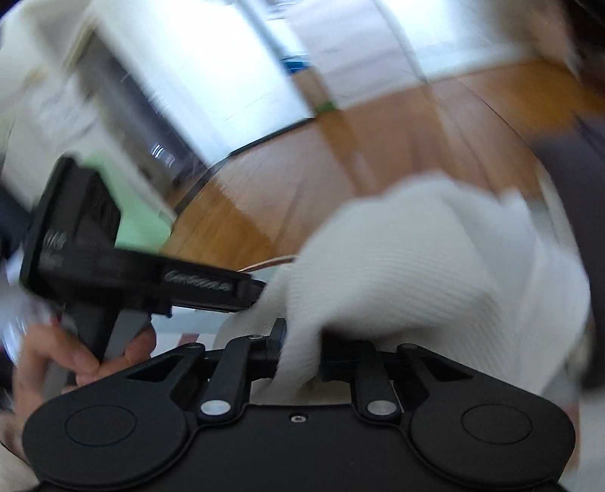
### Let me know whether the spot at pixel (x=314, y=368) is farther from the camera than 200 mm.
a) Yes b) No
b) No

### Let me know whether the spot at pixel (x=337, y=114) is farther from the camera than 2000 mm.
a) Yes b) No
b) No

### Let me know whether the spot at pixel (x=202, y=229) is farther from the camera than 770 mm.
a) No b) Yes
b) Yes

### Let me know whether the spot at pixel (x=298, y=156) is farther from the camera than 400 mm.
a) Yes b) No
a) Yes

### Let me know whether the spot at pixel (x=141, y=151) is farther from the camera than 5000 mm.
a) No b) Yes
a) No

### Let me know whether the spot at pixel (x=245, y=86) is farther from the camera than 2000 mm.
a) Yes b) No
b) No

